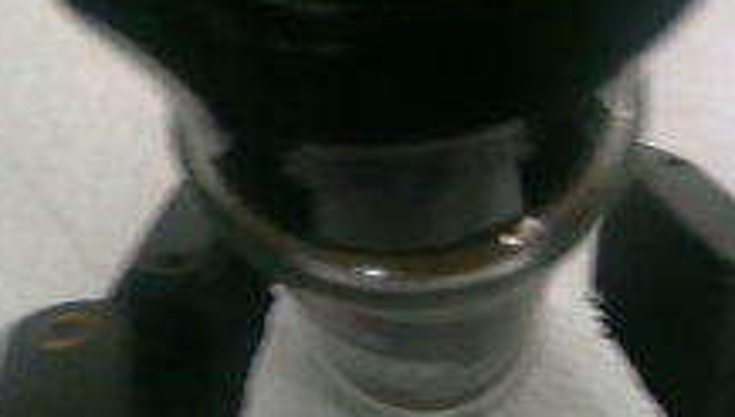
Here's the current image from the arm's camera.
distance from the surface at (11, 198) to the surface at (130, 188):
2.5 centimetres
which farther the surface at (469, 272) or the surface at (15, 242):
The surface at (15, 242)
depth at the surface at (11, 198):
15.4 centimetres
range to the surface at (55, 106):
16.2 centimetres
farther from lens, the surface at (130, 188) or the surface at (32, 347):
The surface at (130, 188)
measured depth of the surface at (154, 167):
15.4 centimetres
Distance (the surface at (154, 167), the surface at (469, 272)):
10.7 centimetres
